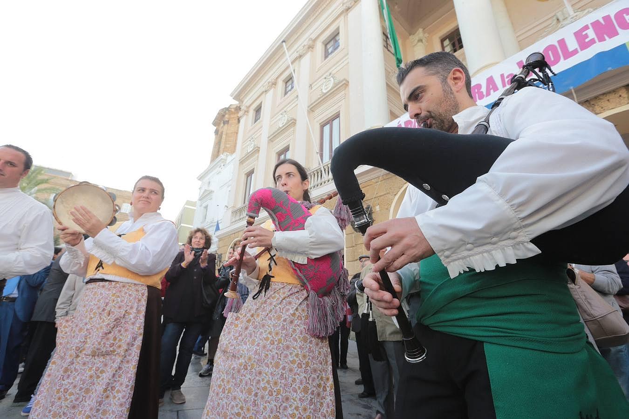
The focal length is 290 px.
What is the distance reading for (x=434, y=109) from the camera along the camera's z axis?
1.21 m

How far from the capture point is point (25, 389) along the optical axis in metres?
3.16

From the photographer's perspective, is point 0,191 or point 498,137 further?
point 0,191

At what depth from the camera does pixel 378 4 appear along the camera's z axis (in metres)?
10.3

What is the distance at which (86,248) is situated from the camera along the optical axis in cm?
239

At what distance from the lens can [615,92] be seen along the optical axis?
4805mm

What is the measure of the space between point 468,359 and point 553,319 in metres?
0.25

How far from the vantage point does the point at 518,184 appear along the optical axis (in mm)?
618

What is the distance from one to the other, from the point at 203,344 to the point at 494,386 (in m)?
5.92

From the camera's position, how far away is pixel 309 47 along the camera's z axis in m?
12.7

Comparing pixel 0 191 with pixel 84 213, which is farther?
pixel 0 191

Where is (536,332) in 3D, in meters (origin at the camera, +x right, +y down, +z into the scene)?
(0.57, 0.31, 0.73)

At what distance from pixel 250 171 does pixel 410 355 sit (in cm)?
1464

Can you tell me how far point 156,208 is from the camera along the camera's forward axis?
267 cm

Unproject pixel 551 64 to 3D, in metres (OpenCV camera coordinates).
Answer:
(3.87, -2.36, 4.70)

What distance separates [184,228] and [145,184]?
3483 cm

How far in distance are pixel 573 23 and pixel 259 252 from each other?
19.7ft

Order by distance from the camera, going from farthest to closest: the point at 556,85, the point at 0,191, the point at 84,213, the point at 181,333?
the point at 556,85, the point at 181,333, the point at 0,191, the point at 84,213

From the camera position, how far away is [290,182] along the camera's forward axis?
7.76 feet

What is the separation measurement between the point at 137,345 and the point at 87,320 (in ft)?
1.24

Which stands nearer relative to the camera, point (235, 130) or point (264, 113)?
point (264, 113)

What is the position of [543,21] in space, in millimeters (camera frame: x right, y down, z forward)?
(6119, -5014, 7676)

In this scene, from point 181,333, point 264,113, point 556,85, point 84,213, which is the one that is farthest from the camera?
point 264,113
